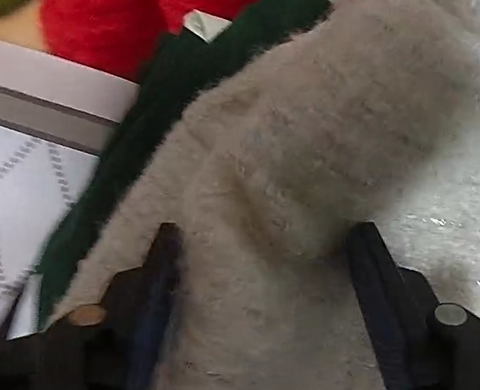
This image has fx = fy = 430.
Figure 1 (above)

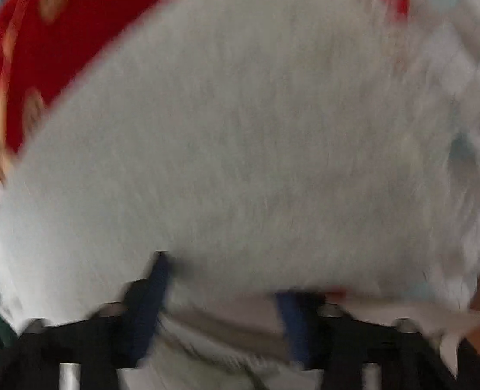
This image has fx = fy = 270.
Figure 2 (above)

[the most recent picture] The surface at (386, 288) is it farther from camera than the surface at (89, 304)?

no

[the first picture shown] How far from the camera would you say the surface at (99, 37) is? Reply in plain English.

The camera depth at the surface at (99, 37) is 257 mm.

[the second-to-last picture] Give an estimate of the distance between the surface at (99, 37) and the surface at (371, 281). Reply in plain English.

Straight-line distance, the surface at (99, 37) to the surface at (371, 281): 238 mm.

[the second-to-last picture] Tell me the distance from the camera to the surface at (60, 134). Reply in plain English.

The camera sees the surface at (60, 134) at a depth of 244 mm.

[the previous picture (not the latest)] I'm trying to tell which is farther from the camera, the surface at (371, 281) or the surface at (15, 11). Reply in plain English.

Of the surface at (371, 281) and the surface at (15, 11), the one sitting further away is the surface at (15, 11).

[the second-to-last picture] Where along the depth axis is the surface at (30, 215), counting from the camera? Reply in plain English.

From where the picture was taken, the surface at (30, 215) is about 232 mm away.

